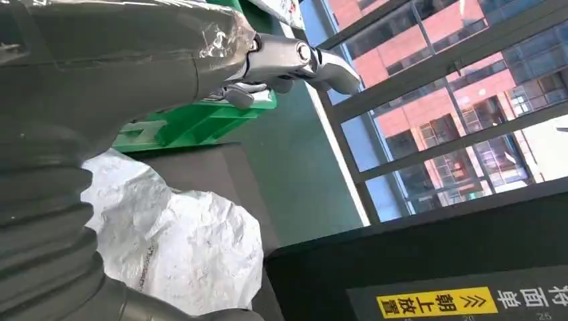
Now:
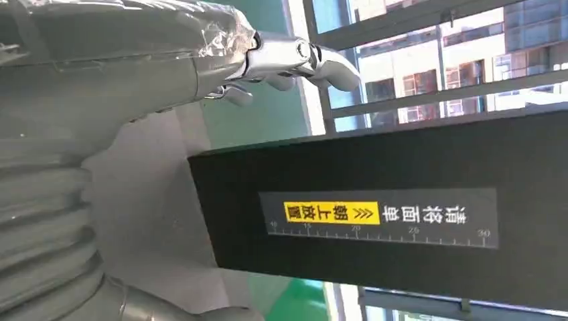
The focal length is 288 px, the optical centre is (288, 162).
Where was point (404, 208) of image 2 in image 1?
[524, 292]
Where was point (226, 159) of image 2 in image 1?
[304, 258]
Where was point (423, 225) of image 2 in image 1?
[553, 309]
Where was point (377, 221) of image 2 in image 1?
[494, 309]
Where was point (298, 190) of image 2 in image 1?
[390, 283]
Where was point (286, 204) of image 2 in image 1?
[379, 299]
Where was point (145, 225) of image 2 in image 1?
out of view
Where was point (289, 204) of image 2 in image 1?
[383, 299]
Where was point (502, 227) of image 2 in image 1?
out of view
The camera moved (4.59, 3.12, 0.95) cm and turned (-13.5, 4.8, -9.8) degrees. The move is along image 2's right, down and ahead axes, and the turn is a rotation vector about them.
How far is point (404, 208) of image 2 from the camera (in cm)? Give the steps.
Same point in image 1: (524, 292)
Lens distortion: small
Without the rotation = (524, 292) rotated by (13.5, -4.8, 9.8) degrees = (453, 243)
Disparity in x = 453 − 404 = 49 px
Pixels from centre = 453 − 288 = 165 px
Depth = (focal length × move right − pixels from centre × move ahead) ÷ disparity = (288 × 4.59 − 165 × 0.95) ÷ 49 = (1321.92 − 156.75) ÷ 49 = 1165.17 ÷ 49 = 23.8 cm
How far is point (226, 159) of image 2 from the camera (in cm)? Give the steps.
Same point in image 1: (304, 258)
Lens distortion: small
Without the rotation = (304, 258) rotated by (13.5, -4.8, 9.8) degrees = (270, 186)
Disparity in x = 270 − 226 = 44 px
Pixels from centre = 270 − 288 = -18 px
Depth = (focal length × move right − pixels from centre × move ahead) ÷ disparity = (288 × 4.59 − (-18) × 0.95) ÷ 44 = (1321.92 − (-17.1)) ÷ 44 = 1339.02 ÷ 44 = 30.4 cm
